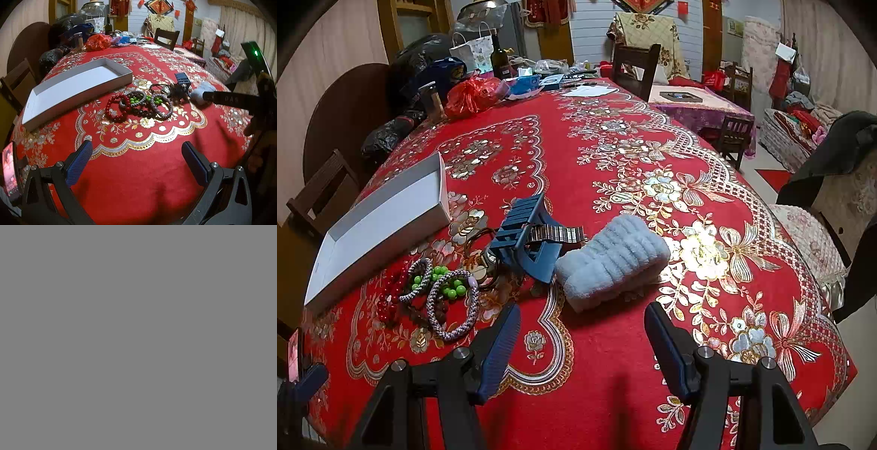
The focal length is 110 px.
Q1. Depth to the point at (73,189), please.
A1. Approximately 110 millimeters

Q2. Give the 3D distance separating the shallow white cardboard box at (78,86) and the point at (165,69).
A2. Approximately 328 millimeters

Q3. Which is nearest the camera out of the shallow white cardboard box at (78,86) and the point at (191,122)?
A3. The point at (191,122)

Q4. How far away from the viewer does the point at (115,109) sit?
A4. Approximately 229 millimeters

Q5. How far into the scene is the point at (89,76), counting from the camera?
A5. Approximately 338 millimeters

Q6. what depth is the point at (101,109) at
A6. Approximately 227 millimeters

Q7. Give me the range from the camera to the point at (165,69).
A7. Approximately 390 millimeters

